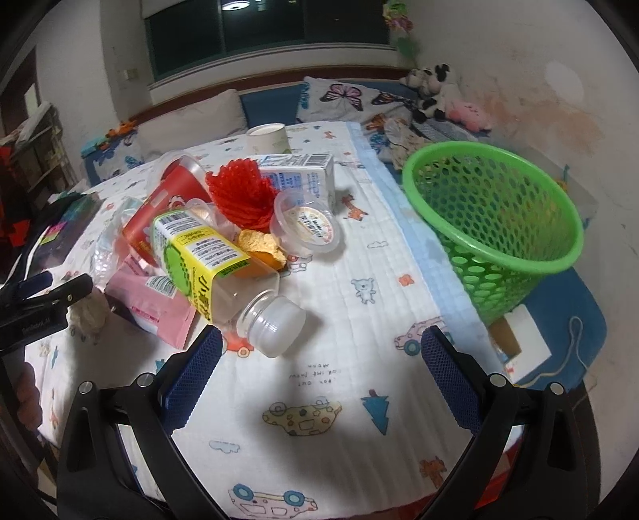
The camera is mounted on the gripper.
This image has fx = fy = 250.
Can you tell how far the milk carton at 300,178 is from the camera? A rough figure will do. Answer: 9 in
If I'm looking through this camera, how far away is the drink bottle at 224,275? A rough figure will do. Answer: 6 in
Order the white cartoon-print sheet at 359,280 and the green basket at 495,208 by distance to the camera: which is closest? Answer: the white cartoon-print sheet
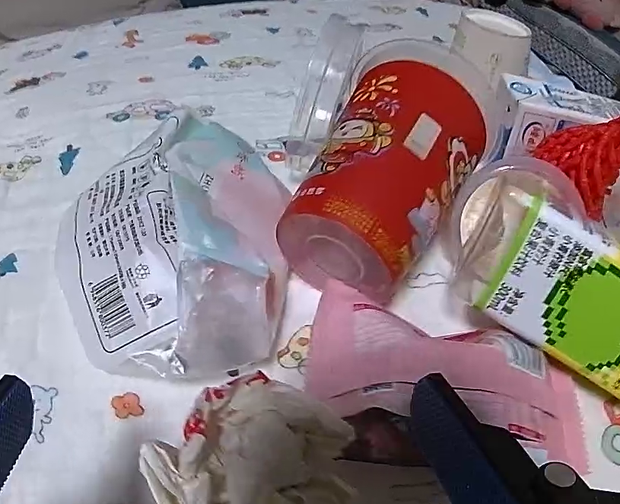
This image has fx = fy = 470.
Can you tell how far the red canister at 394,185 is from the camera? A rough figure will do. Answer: 7 in
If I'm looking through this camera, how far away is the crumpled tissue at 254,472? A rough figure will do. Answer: 4 in
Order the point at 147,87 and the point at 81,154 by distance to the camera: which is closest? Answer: the point at 81,154
